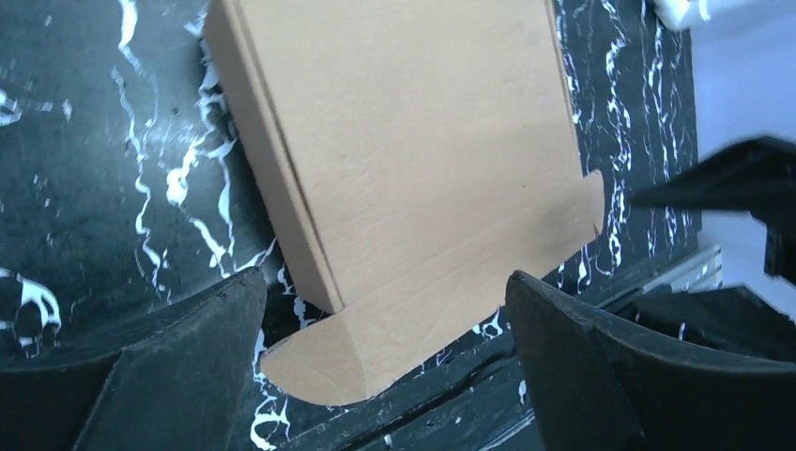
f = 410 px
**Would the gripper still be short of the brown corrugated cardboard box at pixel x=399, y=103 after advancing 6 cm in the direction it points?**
Yes.

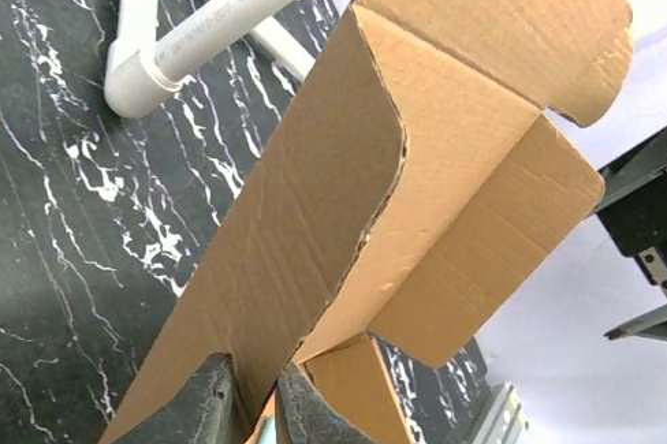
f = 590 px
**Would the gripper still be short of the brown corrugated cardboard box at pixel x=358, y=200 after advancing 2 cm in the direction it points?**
No.

